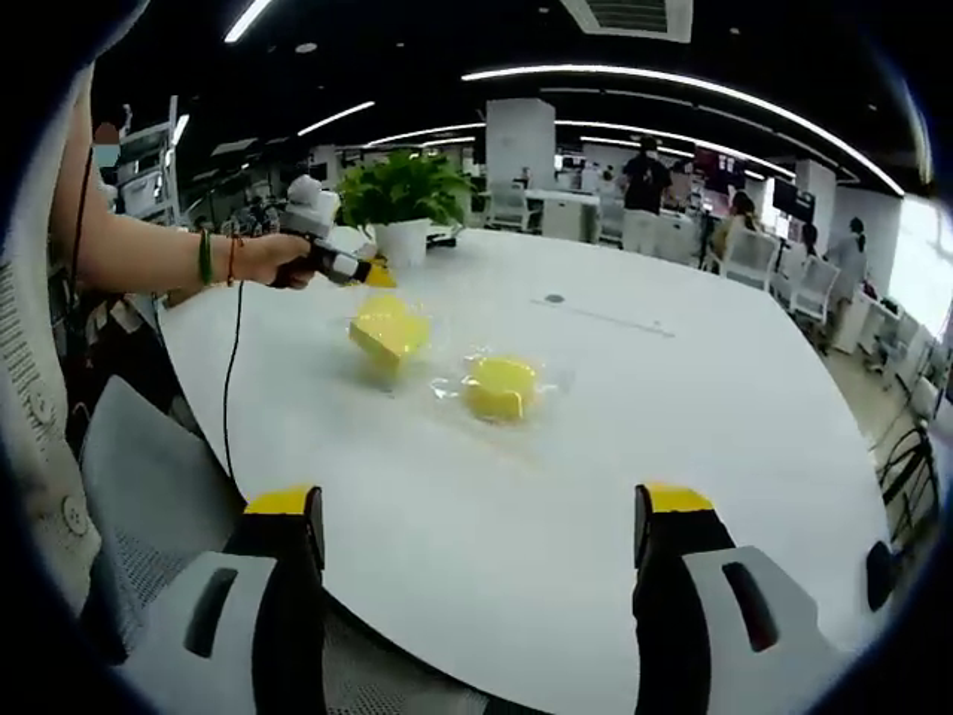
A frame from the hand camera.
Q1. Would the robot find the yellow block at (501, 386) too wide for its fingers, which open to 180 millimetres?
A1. no

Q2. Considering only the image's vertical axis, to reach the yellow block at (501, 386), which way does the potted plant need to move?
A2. down

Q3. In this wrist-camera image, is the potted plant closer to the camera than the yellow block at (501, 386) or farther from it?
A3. farther

